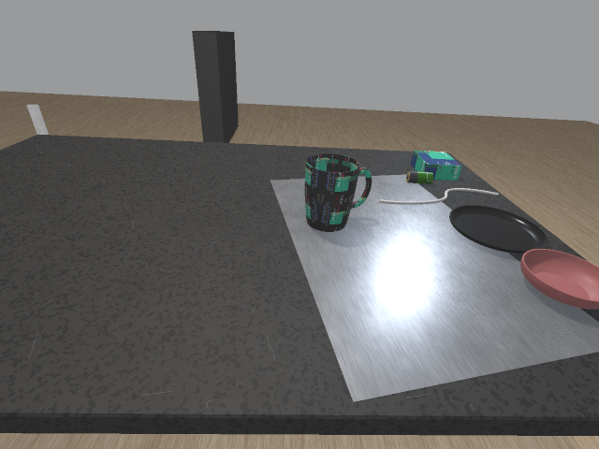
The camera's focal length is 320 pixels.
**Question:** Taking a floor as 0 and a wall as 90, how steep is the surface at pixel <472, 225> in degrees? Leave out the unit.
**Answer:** 0

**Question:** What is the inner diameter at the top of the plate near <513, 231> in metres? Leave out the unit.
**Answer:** 0.141

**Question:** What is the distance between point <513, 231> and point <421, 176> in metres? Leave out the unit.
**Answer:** 0.210

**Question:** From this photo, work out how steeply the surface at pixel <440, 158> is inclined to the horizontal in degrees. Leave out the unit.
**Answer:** 0

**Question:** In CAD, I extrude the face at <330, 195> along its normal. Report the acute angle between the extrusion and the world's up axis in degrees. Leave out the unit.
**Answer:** 87

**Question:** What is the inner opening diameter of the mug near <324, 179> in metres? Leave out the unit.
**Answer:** 0.079

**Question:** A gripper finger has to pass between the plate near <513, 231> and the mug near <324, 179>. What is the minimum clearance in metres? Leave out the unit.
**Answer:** 0.142

